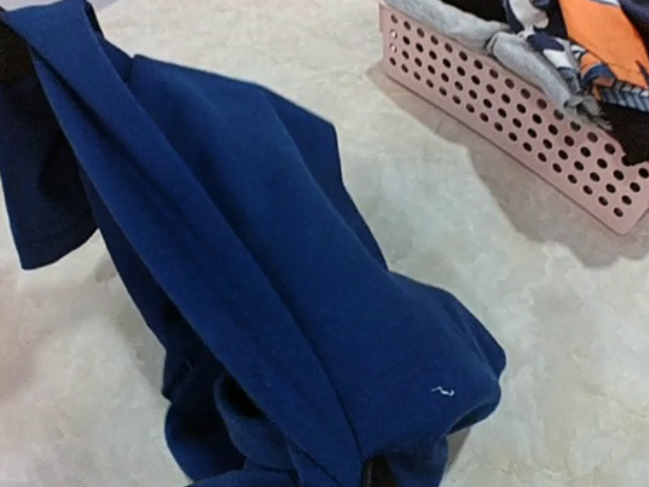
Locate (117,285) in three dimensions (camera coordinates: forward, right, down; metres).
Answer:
(0.325, -0.148, 0.031)

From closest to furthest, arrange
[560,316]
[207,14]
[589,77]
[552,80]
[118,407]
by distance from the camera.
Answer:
[589,77] → [552,80] → [118,407] → [560,316] → [207,14]

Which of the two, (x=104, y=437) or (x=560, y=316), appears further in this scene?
(x=560, y=316)

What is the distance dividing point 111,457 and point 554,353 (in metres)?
0.28

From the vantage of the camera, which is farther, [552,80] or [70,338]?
[70,338]

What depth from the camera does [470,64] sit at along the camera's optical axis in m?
0.35

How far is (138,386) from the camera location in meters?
0.28

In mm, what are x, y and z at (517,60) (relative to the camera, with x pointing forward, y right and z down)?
(282, 125, -118)

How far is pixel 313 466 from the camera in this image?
80 millimetres

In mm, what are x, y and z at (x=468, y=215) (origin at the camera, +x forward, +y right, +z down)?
(349, 107, -20)

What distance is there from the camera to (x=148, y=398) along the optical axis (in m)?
0.28

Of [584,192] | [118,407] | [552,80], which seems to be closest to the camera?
[552,80]

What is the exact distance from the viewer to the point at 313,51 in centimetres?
47.3

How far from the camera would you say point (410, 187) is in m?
0.37

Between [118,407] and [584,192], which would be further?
[584,192]

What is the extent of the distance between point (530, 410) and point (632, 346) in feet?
0.30

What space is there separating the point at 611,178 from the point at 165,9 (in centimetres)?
54.0

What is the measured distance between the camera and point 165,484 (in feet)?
0.82

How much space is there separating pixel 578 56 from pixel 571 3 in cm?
4.1

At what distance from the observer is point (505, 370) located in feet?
0.92

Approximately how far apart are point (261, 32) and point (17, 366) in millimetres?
411

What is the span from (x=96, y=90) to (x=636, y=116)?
0.27 meters

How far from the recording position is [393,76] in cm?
43.3
